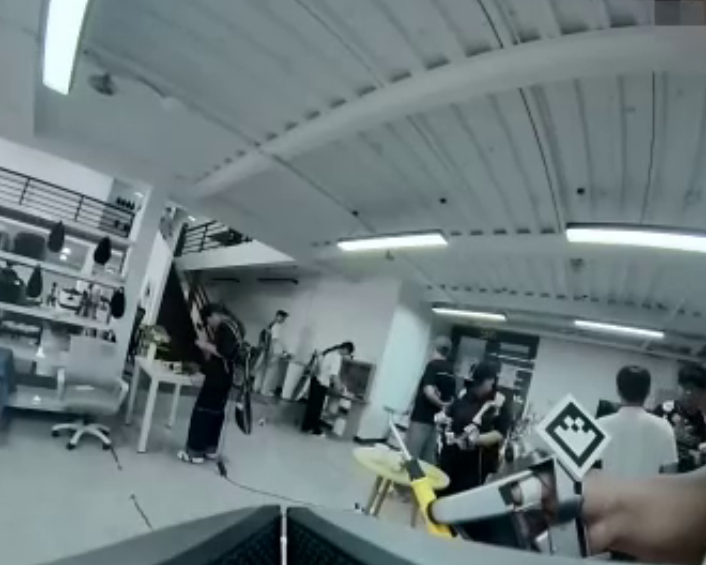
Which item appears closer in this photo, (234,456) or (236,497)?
(236,497)

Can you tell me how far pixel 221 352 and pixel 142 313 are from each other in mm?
2086

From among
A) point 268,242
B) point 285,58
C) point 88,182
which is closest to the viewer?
point 285,58

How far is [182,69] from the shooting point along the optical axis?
189.9 centimetres

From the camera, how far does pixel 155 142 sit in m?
2.743

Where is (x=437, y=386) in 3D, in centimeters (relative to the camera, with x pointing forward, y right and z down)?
(327.7, 90.3, 104.5)

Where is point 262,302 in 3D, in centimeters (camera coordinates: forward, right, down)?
(567.9, -162.4, 34.3)

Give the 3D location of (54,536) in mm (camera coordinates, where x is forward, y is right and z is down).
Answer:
(832, -1419, 1205)

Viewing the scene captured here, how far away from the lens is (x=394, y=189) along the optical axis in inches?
122.98

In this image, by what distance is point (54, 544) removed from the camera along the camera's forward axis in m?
0.783

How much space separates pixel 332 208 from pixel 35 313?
3.194 m

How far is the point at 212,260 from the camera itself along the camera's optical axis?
224.32 inches

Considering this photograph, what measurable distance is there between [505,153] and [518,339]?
3.969 m

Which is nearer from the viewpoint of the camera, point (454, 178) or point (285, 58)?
point (285, 58)

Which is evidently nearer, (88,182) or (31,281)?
(31,281)

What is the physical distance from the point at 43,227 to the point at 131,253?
92.7cm

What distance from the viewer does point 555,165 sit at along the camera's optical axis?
2.267 m

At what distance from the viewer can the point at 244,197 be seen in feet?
12.528

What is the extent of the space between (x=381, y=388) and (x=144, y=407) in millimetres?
3426

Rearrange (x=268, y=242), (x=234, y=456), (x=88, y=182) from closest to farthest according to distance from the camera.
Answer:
(x=234, y=456) < (x=268, y=242) < (x=88, y=182)

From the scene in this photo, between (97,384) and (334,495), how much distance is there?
240.1cm

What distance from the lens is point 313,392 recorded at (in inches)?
186.36

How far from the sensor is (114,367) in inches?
91.41
